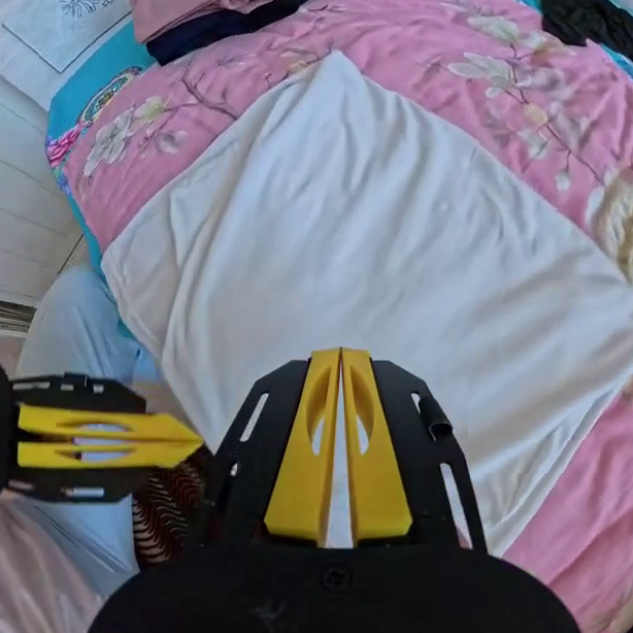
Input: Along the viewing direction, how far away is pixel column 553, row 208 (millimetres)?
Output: around 244mm
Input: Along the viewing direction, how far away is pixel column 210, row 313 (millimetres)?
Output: around 285mm
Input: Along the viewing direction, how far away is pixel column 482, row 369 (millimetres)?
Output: around 228mm
